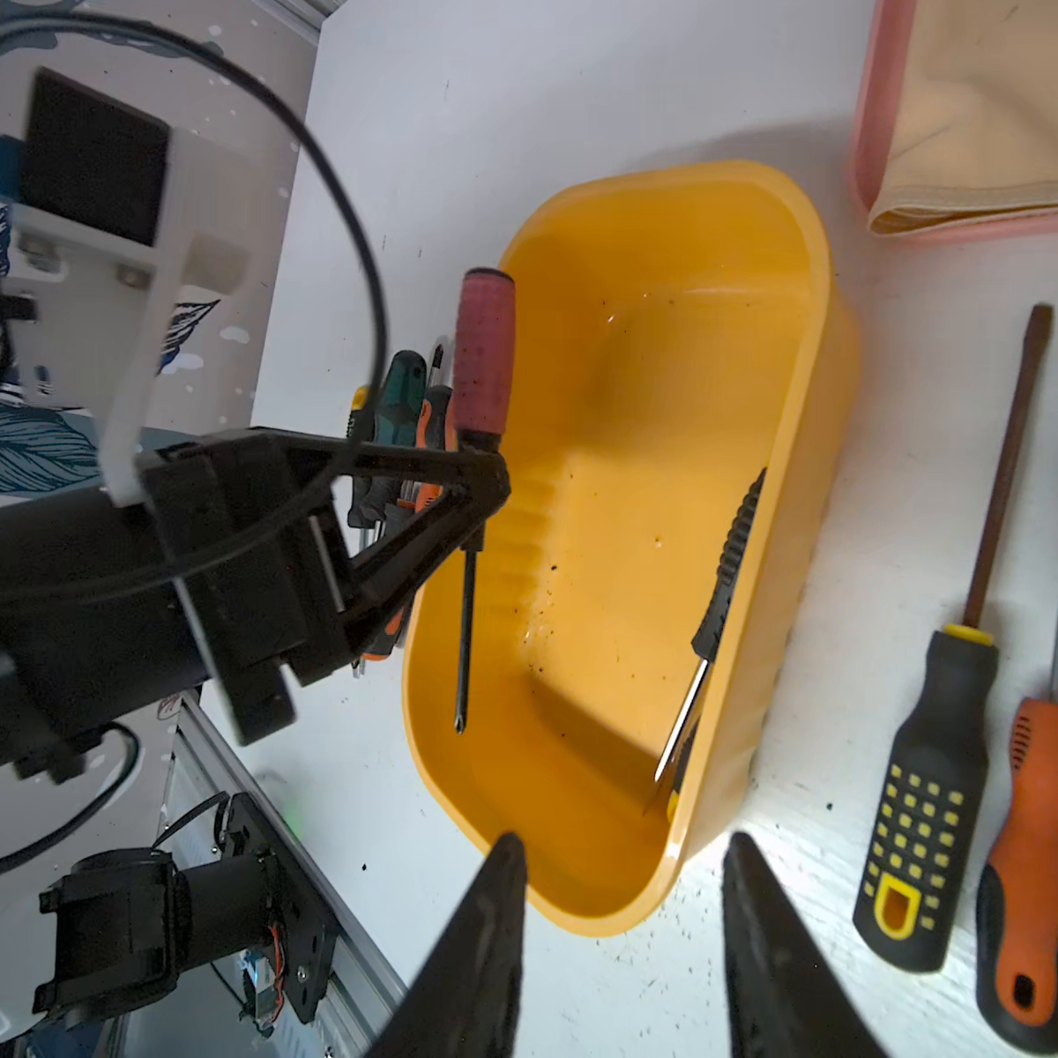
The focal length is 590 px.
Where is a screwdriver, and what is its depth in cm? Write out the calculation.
Location: (938, 758)
Opposite edges: (891, 963), (1039, 304)
Apparent span = √((1039 − 891)² + (963 − 304)²) = 675 px
True span ≈ 19.0 cm
Depth = focal length × true span / apparent span = 590 × 19.0 / 675 = 16.6 cm
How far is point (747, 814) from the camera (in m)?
0.23
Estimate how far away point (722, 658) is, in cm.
17.2
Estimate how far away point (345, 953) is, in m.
0.40
